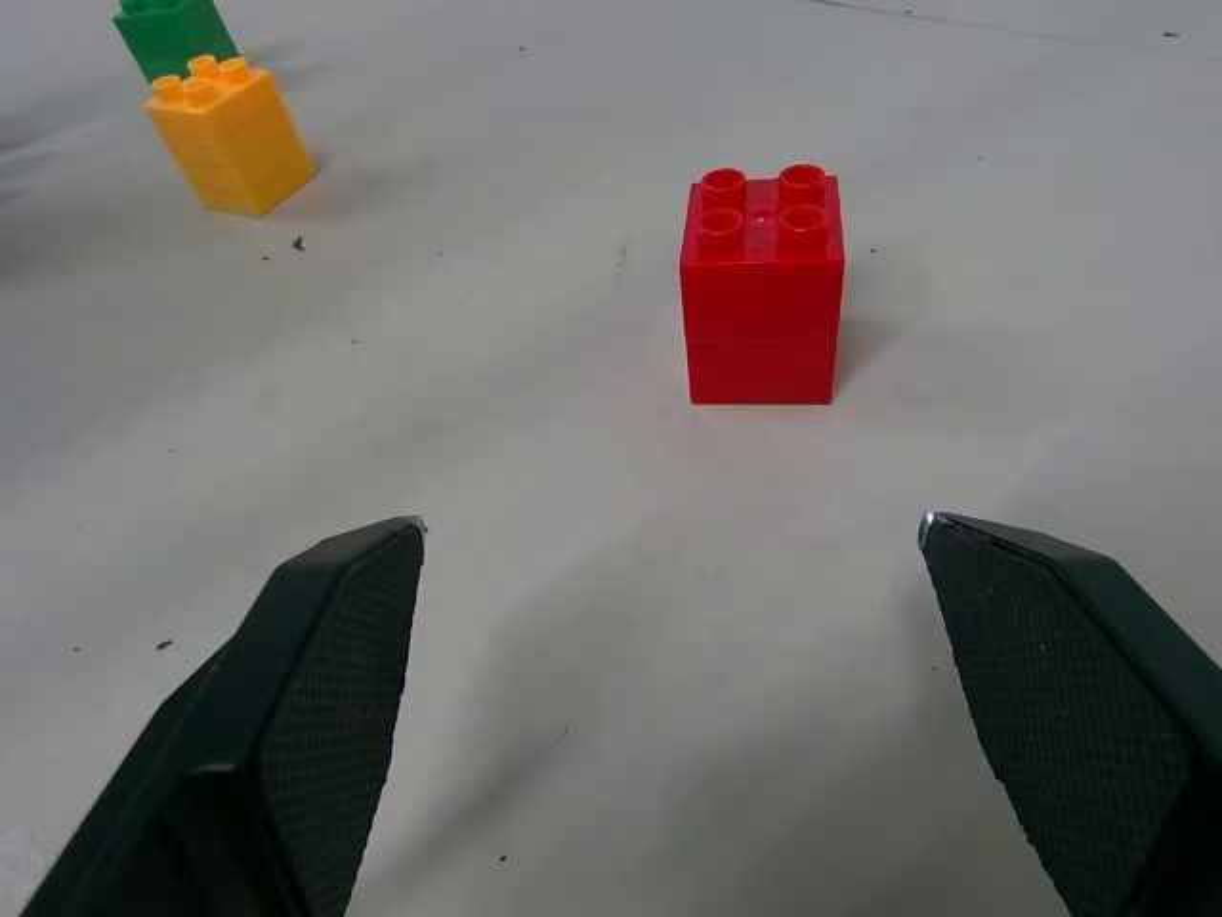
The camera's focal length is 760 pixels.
> What would you say the width of the red cube at column 760, row 266 is, in mm? A rough figure will do. Number only.
29
